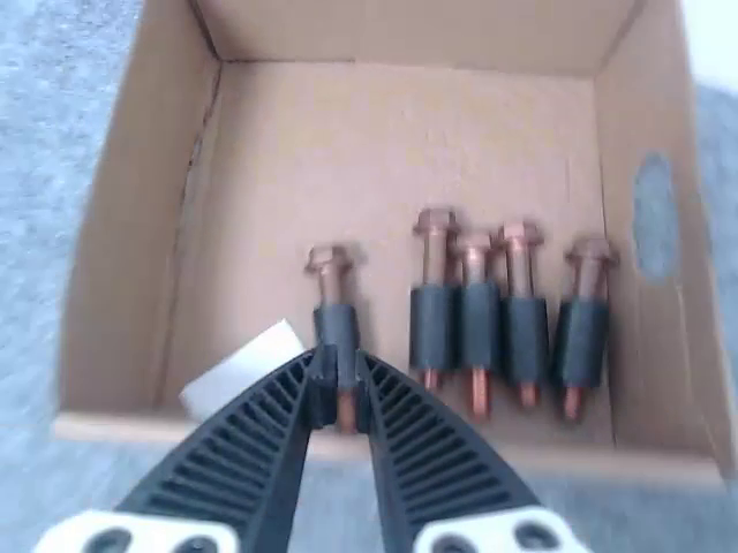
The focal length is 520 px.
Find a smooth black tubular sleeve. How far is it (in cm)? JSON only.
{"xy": [580, 340], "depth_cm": 20.0}
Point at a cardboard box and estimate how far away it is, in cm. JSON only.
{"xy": [280, 127], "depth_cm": 24.4}
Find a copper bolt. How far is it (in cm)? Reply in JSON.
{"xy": [475, 244], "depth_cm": 21.5}
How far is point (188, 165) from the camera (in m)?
0.224
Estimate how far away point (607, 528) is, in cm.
19.8
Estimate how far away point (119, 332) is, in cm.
18.2
